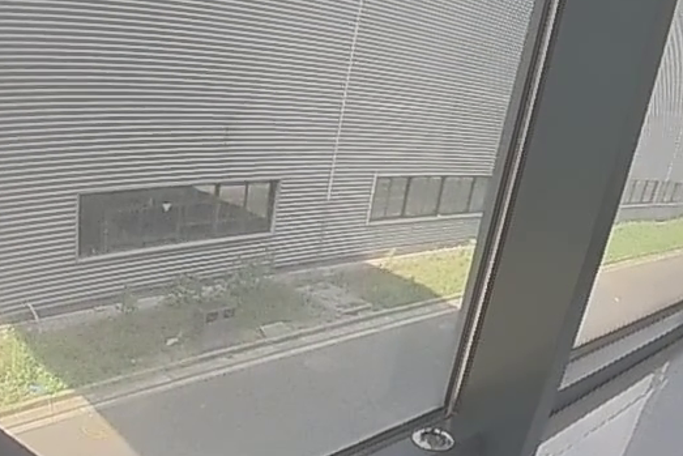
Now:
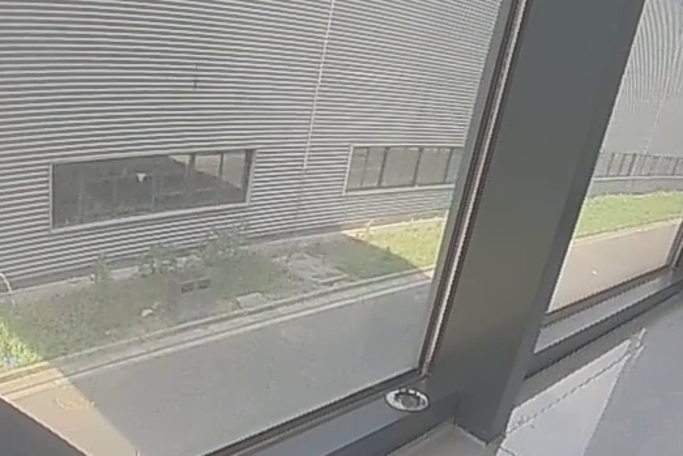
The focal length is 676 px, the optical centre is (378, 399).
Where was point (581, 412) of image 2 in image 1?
[605, 448]
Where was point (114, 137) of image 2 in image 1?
[141, 172]
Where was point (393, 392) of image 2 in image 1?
[419, 432]
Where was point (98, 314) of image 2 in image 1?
[123, 342]
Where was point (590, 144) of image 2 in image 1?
[616, 176]
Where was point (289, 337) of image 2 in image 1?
[312, 370]
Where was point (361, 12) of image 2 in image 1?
[385, 47]
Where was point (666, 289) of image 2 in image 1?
out of view
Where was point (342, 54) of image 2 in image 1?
[367, 88]
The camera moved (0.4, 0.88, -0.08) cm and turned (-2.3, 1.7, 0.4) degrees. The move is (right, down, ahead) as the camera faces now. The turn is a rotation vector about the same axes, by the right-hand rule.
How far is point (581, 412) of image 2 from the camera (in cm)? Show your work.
Match in image 1: (605, 448)
Lens distortion: small
With the camera's turn undone = (605, 448) rotated by (2.3, -1.7, -0.4) degrees = (583, 419)
Shift in y = 419 - 412 = 7 px, too small to triangulate
Depth by eye ~ 134.3 cm
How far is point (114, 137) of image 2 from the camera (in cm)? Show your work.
Match in image 1: (141, 172)
Lens distortion: too large to triangulate
Depth by eye ~ 58.1 cm
